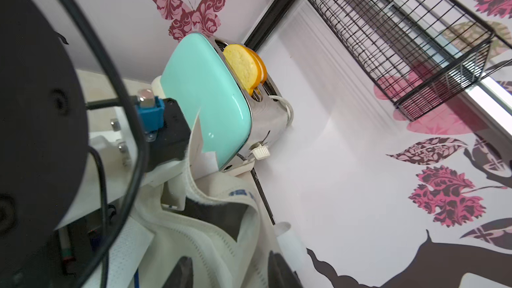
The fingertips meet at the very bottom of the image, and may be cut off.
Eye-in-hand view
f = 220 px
Relative to my fingers, the toaster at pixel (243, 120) is on my right.
Moving straight along its axis, the tool tip reaches the level of the toaster after 29.1 cm.
